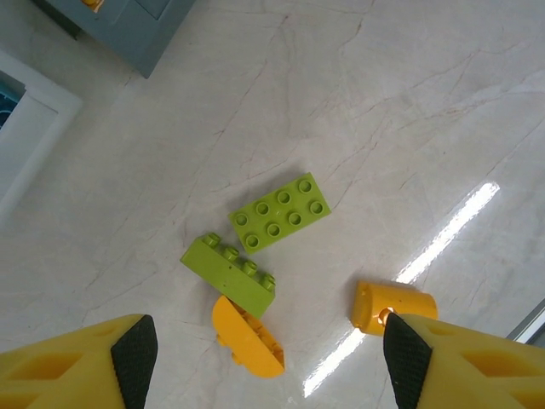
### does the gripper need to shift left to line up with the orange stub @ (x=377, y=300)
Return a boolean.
False

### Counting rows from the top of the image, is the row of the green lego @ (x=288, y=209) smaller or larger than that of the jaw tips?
Smaller

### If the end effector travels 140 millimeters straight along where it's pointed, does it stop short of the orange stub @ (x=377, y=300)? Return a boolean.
False

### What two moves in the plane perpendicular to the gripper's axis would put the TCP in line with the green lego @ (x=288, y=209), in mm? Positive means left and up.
[-13, -29]

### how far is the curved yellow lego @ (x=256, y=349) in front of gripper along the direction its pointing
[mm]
83

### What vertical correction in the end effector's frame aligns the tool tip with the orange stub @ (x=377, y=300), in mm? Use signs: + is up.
-78

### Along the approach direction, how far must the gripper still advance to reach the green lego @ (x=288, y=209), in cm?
13.3

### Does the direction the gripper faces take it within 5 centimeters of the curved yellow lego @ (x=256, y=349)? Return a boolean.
False

